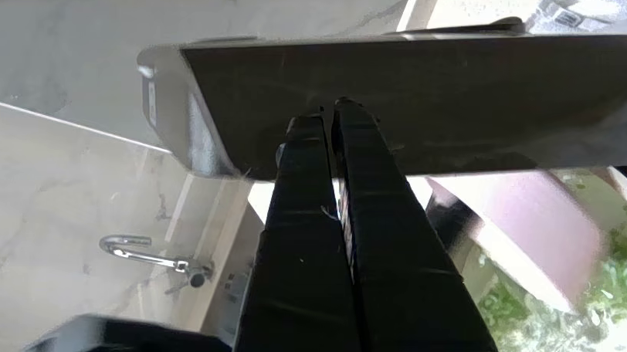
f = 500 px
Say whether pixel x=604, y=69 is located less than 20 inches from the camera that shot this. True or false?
True.
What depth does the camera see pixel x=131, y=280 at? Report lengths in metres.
Approximately 1.367 metres.
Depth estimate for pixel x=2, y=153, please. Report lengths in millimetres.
Approximately 1122 millimetres.
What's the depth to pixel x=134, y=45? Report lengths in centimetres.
Approximately 69.5 centimetres.
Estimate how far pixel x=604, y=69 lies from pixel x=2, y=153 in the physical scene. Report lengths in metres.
Approximately 1.250 metres.
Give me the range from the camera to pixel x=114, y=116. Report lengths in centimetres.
Approximately 70.3 centimetres.
